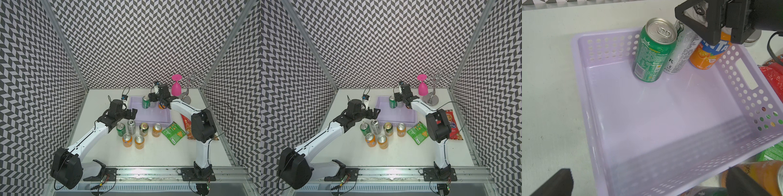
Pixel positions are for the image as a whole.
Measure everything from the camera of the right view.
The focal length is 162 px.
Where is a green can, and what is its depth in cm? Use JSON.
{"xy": [654, 50], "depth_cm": 26.8}
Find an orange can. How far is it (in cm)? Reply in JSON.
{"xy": [709, 52], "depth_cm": 34.8}
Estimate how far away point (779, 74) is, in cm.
41.4
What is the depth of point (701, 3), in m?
0.262
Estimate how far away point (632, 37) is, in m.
0.318
